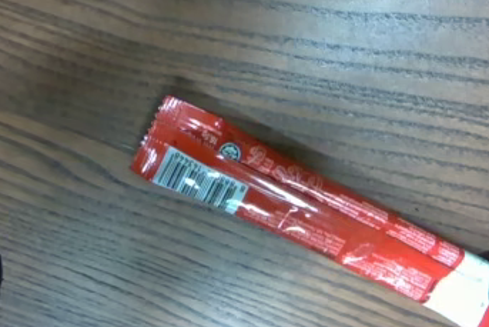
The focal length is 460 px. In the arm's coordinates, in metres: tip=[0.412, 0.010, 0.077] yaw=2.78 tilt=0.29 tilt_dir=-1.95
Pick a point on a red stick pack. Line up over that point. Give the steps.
Red stick pack: pixel (200, 157)
Going straight down, the gripper lands at: (234, 161)
Offset right in the image ≈ -0.012 m
Offset up in the image ≈ 0.001 m
Image right, in the arm's axes = (cos(yaw), sin(yaw)) = (cos(2.78), sin(2.78)) = (-0.935, 0.354)
Image up, in the arm's axes = (-sin(yaw), cos(yaw)) = (-0.354, -0.935)
Move = offset right * image right + offset up * image up = -0.012 * (-0.935, 0.354) + 0.001 * (-0.354, -0.935) = (0.011, -0.005) m
Goal = tip + move = (0.412, 0.010) + (0.011, -0.005) = (0.423, 0.005) m
Distance to move = sqrt(0.011^2 + (-0.005)^2) = 0.012 m
Already lined up (within 0.02 m)? 0.012 < 0.02, so yes
